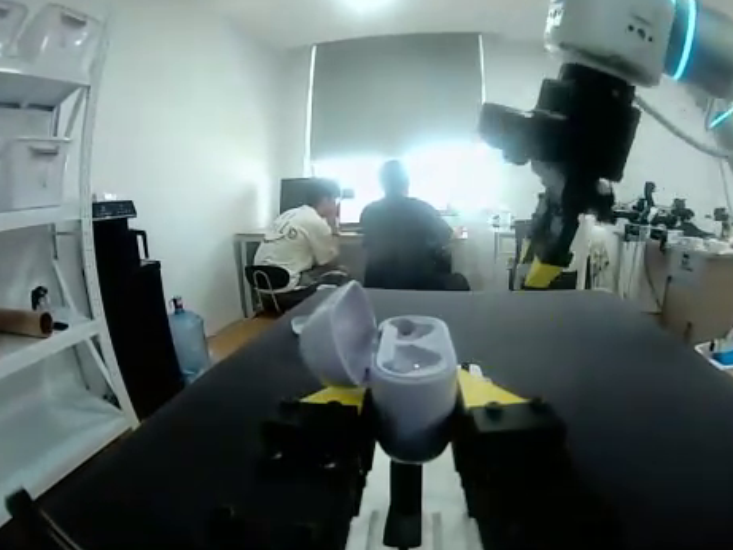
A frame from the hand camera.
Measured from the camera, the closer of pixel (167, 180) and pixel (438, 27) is pixel (167, 180).
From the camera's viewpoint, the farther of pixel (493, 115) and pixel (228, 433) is pixel (228, 433).
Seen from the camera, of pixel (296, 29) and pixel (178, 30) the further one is pixel (296, 29).
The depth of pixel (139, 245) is 136 cm.
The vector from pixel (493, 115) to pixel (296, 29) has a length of 301 cm.
